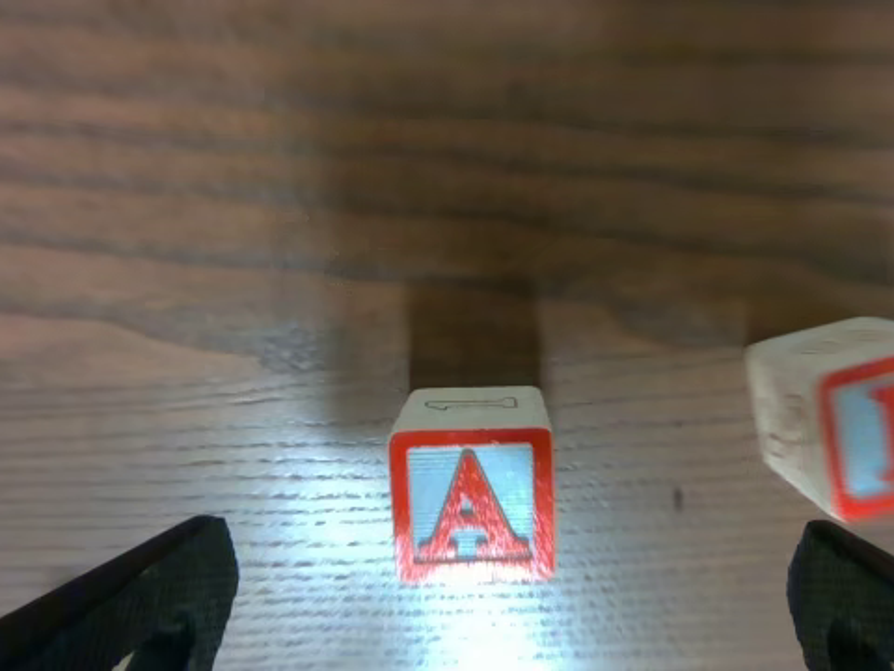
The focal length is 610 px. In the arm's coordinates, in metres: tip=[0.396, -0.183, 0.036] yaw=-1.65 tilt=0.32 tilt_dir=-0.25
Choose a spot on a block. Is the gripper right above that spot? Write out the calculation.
Block: at (868, 397)
Spot straight below the gripper: (496, 510)
Error right in the image ≈ 0.068 m
Error up in the image ≈ 0.020 m
Image right, in the arm's axes = (cos(yaw), sin(yaw)) = (cos(-1.65), sin(-1.65)) = (-0.079, -0.997)
Image up, in the arm's axes = (-sin(yaw), cos(yaw)) = (0.997, -0.079)
Move = error right · image right + error up · image up = 0.068 · (-0.079, -0.997) + 0.020 · (0.997, -0.079) = (0.015, -0.069) m
New position = tip + move = (0.396, -0.183) + (0.015, -0.069) = (0.411, -0.252) m
Length of the move = √(0.015² + (-0.069)²) = 0.071 m
Lined up (within 0.02 m)? 0.071 ≥ 0.02, so no
